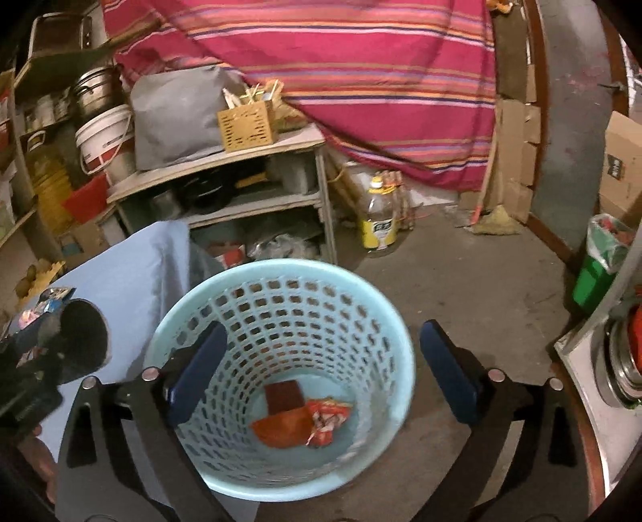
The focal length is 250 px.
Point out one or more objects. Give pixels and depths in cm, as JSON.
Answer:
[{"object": "basket", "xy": [201, 305], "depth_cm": 26.5}]

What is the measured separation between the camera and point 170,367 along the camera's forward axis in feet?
0.243

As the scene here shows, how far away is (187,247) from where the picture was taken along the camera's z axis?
0.439 m

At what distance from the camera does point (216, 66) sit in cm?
54.3

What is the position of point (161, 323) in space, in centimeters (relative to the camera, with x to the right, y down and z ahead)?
(-17.3, 7.3, 22.2)

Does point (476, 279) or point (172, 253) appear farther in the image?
point (476, 279)

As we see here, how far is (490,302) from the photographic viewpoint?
0.788 m

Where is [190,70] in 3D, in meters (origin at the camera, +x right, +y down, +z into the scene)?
(-0.407, -0.584, 0.532)

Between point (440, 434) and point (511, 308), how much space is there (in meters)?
0.565

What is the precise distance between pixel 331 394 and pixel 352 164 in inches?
39.12

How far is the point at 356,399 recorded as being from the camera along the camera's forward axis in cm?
33.8

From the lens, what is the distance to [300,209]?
1079 mm

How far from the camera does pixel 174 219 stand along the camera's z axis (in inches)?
32.26

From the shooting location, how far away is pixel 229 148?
64.9cm

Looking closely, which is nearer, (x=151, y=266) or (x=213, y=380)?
(x=213, y=380)

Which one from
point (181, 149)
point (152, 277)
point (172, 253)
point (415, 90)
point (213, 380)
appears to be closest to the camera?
point (213, 380)

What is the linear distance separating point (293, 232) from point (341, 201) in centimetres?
25.8

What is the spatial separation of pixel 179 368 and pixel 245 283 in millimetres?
221
